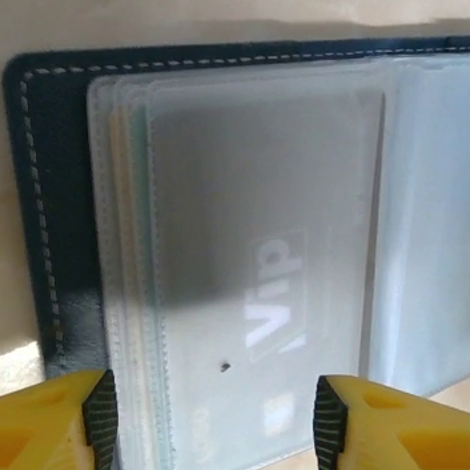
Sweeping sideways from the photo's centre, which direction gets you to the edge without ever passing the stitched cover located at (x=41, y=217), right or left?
right

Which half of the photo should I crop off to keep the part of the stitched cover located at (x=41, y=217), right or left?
right

